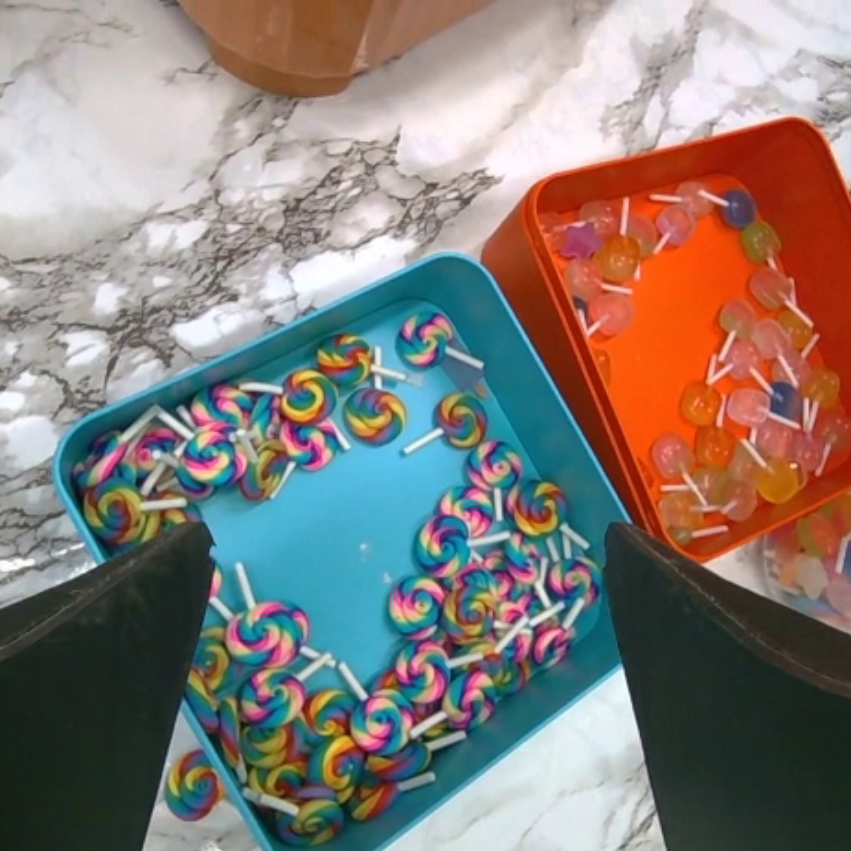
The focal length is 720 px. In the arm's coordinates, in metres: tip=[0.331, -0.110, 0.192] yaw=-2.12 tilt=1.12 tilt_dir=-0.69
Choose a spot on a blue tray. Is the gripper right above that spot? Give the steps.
Blue tray: pixel (322, 546)
Where the gripper would land: (305, 580)
Offset right in the image ≈ 0.008 m
Offset up in the image ≈ 0.014 m
Image right, in the arm's axes = (cos(yaw), sin(yaw)) = (cos(-2.12), sin(-2.12)) = (-0.522, -0.853)
Image up, in the arm's axes = (-sin(yaw), cos(yaw)) = (0.853, -0.522)
Move = offset right × image right + offset up × image up = 0.008 × (-0.522, -0.853) + 0.014 × (0.853, -0.522) = (0.008, -0.014) m
Target = tip + move = (0.331, -0.110) + (0.008, -0.014) = (0.339, -0.124) m
Distance to move = √(0.008² + (-0.014)²) = 0.016 m
Lined up (within 0.02 m)? 0.016 < 0.02, so yes
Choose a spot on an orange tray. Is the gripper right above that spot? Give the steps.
Orange tray: pixel (780, 160)
Where the gripper would land: (305, 580)
Offset right in the image ≈ 0.245 m
Offset up in the image ≈ 0.225 m
Image right, in the arm's axes = (cos(yaw), sin(yaw)) = (cos(-2.12), sin(-2.12)) = (-0.522, -0.853)
Image up, in the arm's axes = (-sin(yaw), cos(yaw)) = (0.853, -0.522)
Move = offset right × image right + offset up × image up = 0.245 × (-0.522, -0.853) + 0.225 × (0.853, -0.522) = (0.064, -0.326) m
Target = tip + move = (0.331, -0.110) + (0.064, -0.326) = (0.395, -0.436) m
Distance to move = √(0.064² + (-0.326)²) = 0.332 m
Lined up (within 0.02 m)? 0.332 ≥ 0.02, so no
